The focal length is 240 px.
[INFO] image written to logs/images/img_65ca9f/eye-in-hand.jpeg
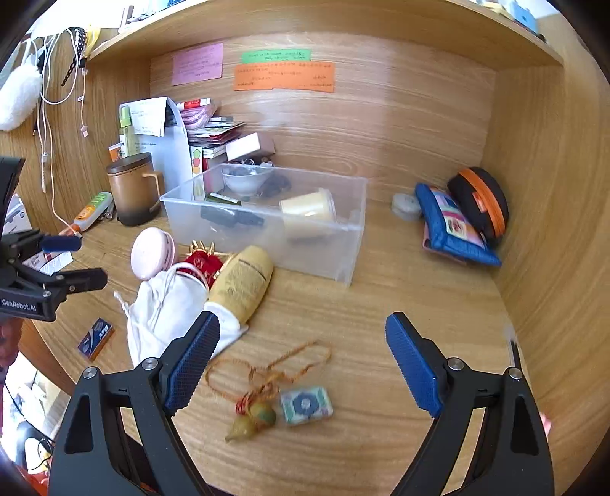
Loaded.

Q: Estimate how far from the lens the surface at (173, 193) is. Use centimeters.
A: 28.5 centimetres
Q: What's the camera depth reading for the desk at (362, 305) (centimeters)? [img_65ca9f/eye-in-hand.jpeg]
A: 24.1 centimetres
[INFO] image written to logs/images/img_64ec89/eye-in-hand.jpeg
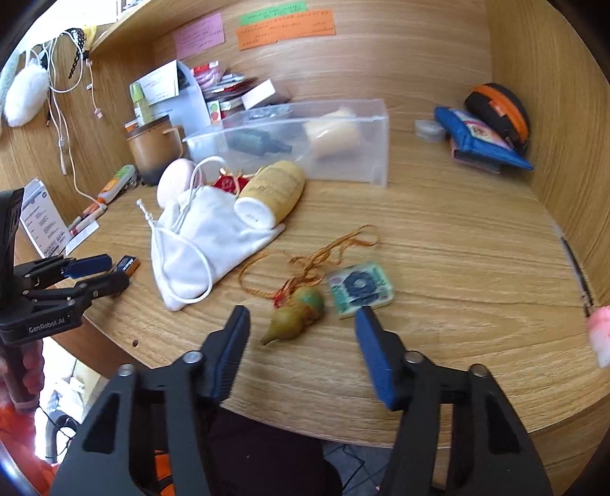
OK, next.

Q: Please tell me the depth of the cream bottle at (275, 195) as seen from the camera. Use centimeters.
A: 19.2 centimetres
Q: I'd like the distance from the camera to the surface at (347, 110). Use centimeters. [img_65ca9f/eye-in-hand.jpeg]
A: 37.7 centimetres
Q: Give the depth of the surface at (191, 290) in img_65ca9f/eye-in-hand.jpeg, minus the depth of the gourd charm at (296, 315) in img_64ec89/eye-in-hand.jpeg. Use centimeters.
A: 7.3 centimetres
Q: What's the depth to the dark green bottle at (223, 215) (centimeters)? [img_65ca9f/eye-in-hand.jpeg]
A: 25.3 centimetres
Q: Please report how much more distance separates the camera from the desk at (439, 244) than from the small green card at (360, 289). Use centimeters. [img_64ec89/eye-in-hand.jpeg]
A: 3.4 centimetres
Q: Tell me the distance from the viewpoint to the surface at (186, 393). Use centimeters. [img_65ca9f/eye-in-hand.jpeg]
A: 6.5 centimetres
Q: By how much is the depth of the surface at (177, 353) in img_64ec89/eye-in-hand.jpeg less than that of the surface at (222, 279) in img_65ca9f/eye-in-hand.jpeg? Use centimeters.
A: 8.7 centimetres
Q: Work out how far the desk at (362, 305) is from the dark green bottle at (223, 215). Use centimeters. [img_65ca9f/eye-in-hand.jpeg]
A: 18.1 centimetres
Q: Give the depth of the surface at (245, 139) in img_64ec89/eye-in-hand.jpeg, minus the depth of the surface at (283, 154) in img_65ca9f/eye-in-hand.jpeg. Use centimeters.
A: -21.5 centimetres
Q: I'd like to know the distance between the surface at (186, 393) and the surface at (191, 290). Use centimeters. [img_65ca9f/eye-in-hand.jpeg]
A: 14.2 centimetres
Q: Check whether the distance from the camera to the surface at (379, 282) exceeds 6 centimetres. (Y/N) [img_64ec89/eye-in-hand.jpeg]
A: Y
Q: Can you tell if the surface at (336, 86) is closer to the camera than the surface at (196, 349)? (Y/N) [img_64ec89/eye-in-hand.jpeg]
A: N
